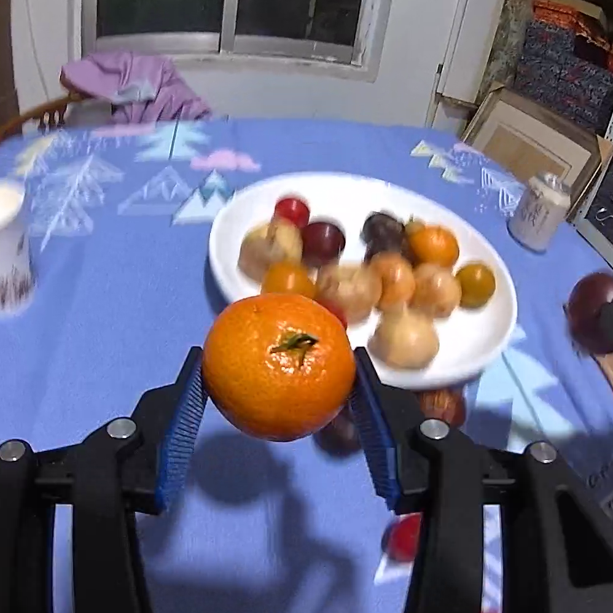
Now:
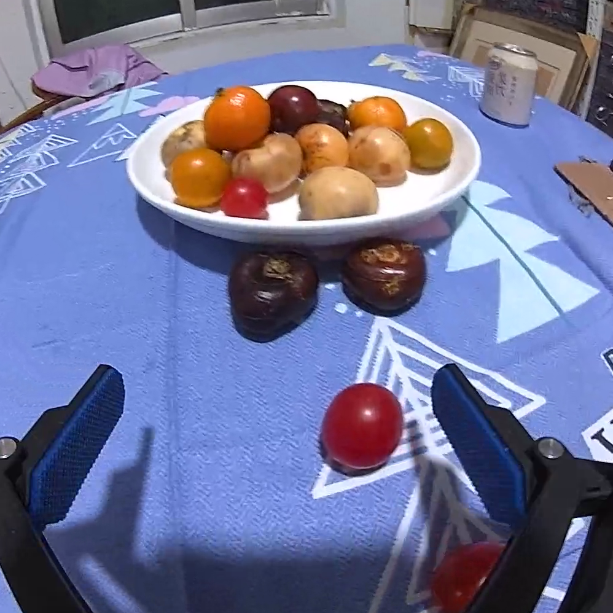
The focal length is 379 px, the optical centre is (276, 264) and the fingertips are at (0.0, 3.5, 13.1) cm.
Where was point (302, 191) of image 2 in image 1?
[381, 334]
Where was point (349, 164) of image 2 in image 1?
[412, 299]
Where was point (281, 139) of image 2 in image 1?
[366, 277]
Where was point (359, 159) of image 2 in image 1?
[422, 297]
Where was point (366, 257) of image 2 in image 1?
[425, 401]
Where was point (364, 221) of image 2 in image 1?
[430, 375]
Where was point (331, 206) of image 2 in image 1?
[406, 355]
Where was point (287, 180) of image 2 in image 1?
[364, 313]
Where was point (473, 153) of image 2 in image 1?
[512, 303]
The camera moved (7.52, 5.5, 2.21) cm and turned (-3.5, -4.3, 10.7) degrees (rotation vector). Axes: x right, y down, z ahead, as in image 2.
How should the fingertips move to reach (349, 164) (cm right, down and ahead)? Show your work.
In image 1: (412, 299)
Lens distortion: small
With the camera's turn undone = (412, 299) rotated by (3.5, 4.3, -10.7) degrees = (447, 247)
Shift in x = 447 − 349 = 98 px
Pixels from centre = 447 − 276 = 171 px
Depth = (focal length × move right − pixels from centre × move ahead) / shift = (379 × 7.52 − 171 × 2.21) / 98 = (2850.08 − 377.91) / 98 = 2472.17 / 98 = 25.2 cm
Right of the camera ≈ 5.0 cm
Down from the camera ≈ -6.9 cm
From the fingertips = (right, down, depth) − fingertips = (5.0, -6.9, 25.2) − (0.0, 3.5, 13.1) = (5.0, -10.4, 12.1) cm
Between the fingers? no
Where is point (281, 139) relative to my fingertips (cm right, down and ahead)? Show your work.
In image 1: (366, 277)
Lens distortion: small
With the camera's turn undone = (366, 277) rotated by (3.5, 4.3, -10.7) degrees = (395, 234)
Shift in x = 395 − 281 = 114 px
Pixels from centre = 395 − 276 = 119 px
Depth = (focal length × move right − pixels from centre × move ahead) / shift = (379 × 7.52 − 119 × 2.21) / 114 = (2850.08 − 262.99) / 114 = 2587.09 / 114 = 22.7 cm
Right of the camera ≈ 0.3 cm
Down from the camera ≈ -7.8 cm
From the fingertips = (right, down, depth) − fingertips = (0.3, -7.8, 22.7) − (0.0, 3.5, 13.1) = (0.3, -11.3, 9.6) cm
Between the fingers? no
